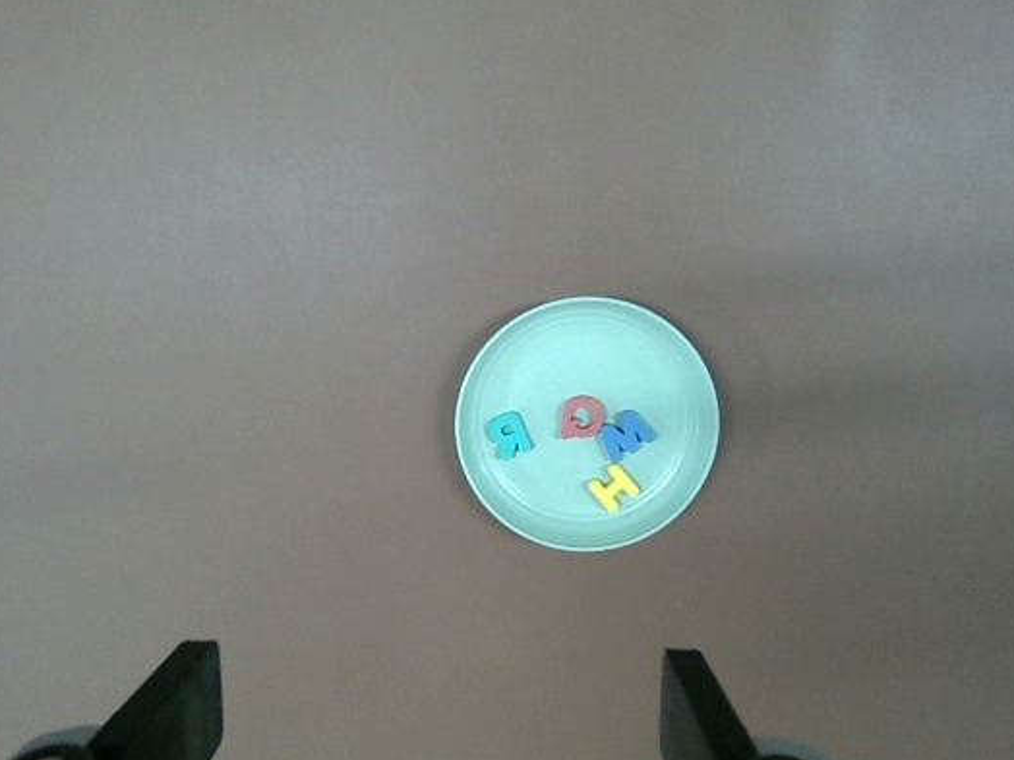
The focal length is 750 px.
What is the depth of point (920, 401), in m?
0.585
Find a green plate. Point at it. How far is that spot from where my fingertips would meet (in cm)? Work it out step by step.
Where the fingertips would meet: at (442, 686), depth ≈ 16.4 cm
Green plate: at (606, 350), depth ≈ 58.3 cm
Forward = object depth − fingertip depth = 58.3 − 16.4 = 41.9 cm
Right of the fingertips ≈ 10.1 cm
Down from the fingertips ≈ -10.3 cm
Total distance = √(forward² + right² + down²) = √(41.9² + 10.1² + (-10.3)²) = 44.3 cm
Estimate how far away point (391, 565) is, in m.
0.633
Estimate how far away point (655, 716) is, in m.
0.651
